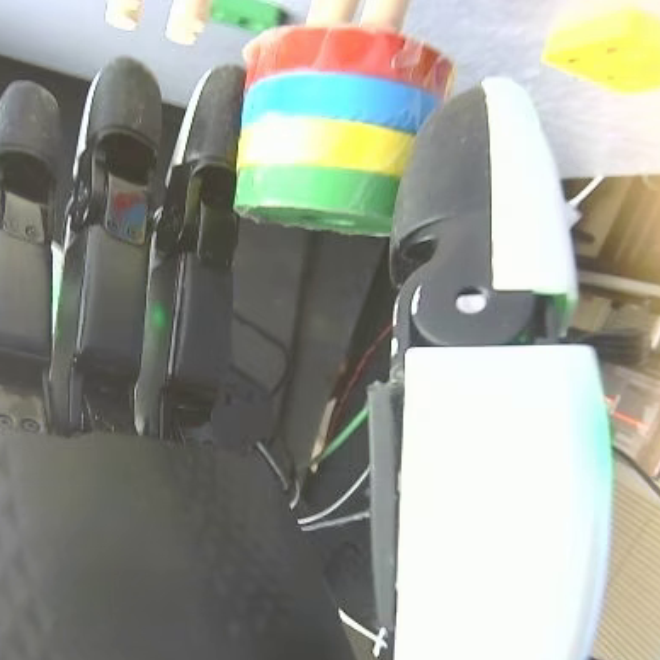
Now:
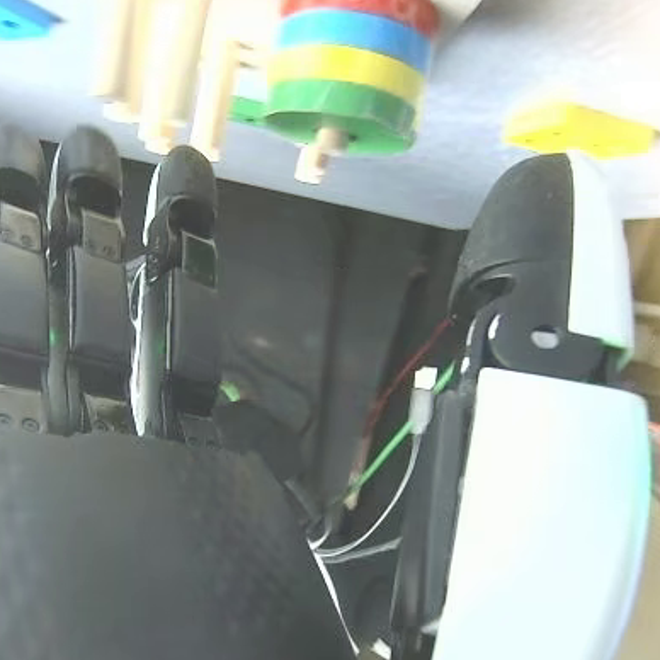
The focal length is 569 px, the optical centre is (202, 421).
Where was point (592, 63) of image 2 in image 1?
out of view
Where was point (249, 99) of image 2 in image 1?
out of view
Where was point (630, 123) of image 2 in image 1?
out of view
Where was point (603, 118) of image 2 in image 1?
out of view
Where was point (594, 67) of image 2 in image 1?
out of view
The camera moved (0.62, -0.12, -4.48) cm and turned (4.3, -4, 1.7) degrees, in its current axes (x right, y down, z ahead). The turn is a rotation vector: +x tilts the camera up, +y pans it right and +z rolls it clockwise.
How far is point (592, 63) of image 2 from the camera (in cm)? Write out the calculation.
Match in image 1: out of view, so can't triangulate
Depth ≈ 20.5 cm
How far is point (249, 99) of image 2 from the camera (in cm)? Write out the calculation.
Match in image 1: out of view, so can't triangulate
Depth ≈ 34.7 cm
